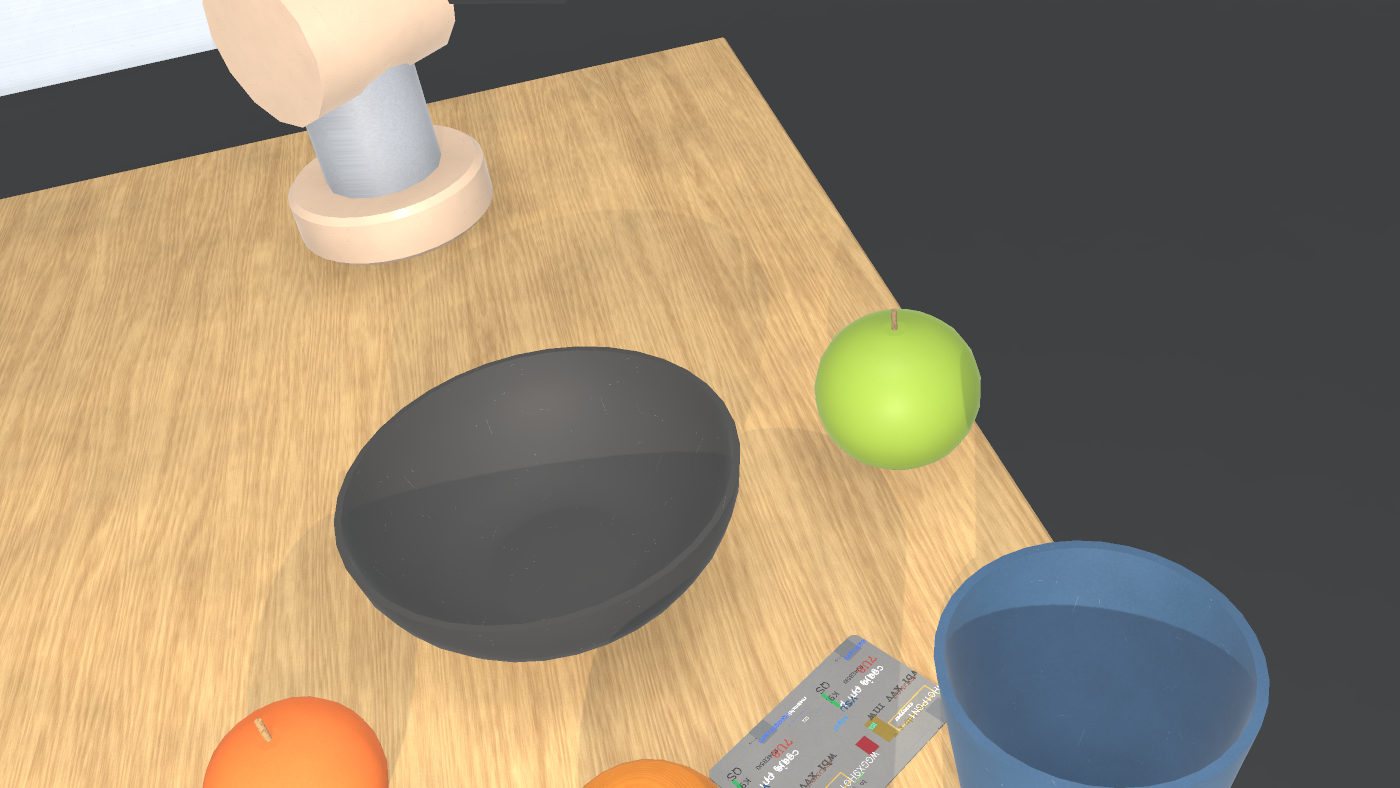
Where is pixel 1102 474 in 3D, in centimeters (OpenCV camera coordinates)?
(58.8, 11.8, 179.4)

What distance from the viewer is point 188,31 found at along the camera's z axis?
357.0cm

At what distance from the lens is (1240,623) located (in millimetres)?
343

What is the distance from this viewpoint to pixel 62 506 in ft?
2.067

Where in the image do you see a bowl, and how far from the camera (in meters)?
(541, 502), 0.576 meters

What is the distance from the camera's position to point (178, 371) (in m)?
0.712

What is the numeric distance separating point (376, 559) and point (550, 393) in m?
0.116

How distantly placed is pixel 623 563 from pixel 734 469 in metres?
0.078

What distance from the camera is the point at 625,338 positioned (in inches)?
26.68

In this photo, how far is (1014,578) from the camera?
0.375 metres

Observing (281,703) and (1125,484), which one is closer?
(281,703)

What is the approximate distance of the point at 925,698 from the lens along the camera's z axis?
0.469 metres

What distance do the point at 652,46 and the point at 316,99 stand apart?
8.575ft

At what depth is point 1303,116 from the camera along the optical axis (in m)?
2.496

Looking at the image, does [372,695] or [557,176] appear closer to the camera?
[372,695]

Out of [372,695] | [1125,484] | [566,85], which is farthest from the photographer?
[1125,484]

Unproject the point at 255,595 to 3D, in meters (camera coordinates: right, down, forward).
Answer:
(-0.203, 0.092, 0.561)

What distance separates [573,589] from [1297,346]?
1749mm
